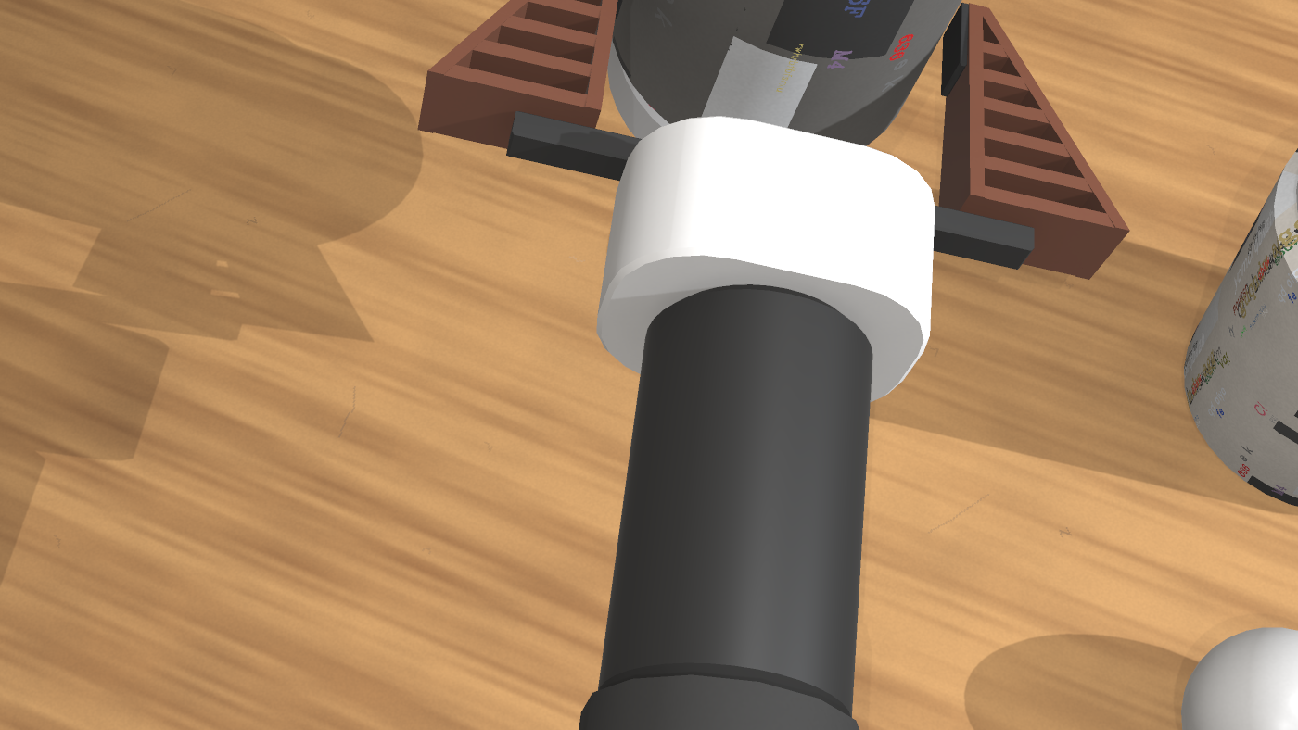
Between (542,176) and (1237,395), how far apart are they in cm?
20.4

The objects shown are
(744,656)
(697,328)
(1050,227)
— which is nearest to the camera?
(744,656)

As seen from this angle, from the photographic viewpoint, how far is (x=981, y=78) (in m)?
0.38

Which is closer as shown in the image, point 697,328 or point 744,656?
point 744,656

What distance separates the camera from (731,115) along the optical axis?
387mm

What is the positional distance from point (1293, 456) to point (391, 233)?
25.3 cm

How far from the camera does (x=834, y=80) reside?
37.4cm

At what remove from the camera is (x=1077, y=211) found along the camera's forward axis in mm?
364

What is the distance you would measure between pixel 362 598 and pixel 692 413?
0.565 feet

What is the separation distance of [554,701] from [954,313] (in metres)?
0.16

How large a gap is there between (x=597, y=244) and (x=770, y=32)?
15.5 centimetres

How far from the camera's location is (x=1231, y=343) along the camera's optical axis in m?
0.44

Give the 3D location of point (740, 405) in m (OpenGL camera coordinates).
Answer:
(0.016, -0.007, -0.311)

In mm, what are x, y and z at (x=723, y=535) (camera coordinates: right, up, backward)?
(13, -29, -299)

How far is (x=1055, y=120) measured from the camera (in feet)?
1.24

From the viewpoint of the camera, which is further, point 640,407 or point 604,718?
point 640,407

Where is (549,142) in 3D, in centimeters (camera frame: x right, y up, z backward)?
(-2.0, 4.4, -35.1)

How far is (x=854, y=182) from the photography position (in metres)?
0.33

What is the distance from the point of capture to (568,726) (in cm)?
44.0

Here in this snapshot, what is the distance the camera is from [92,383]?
0.49 m

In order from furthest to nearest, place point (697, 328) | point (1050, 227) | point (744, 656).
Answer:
point (1050, 227) > point (697, 328) > point (744, 656)

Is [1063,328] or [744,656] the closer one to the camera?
[744,656]
